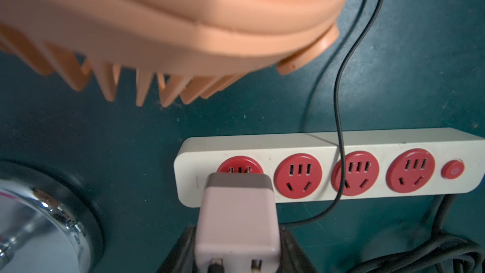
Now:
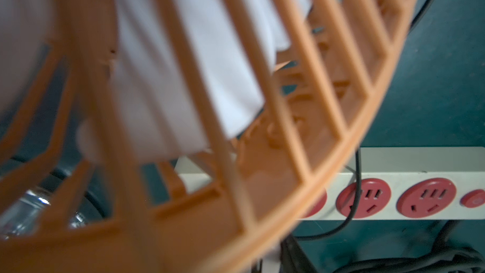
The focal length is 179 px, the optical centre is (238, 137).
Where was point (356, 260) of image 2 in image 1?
[360, 262]
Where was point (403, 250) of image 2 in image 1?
[405, 246]
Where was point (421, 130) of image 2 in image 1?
[392, 115]
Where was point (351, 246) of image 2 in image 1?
[353, 246]
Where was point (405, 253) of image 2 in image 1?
[407, 249]
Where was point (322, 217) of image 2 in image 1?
[318, 197]
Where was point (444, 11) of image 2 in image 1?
[386, 18]
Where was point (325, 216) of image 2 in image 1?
[320, 195]
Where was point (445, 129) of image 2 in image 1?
[412, 114]
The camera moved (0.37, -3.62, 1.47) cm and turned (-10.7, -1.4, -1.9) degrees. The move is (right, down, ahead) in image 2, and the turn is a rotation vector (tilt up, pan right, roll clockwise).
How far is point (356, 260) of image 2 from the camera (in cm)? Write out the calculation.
In image 1: (360, 262)
Lens distortion: small, but non-square pixels can throw off triangulation
Depth ≈ 21.4 cm
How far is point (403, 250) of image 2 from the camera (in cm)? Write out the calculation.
In image 1: (405, 246)
Lens distortion: small, but non-square pixels can throw off triangulation
Depth ≈ 20.7 cm
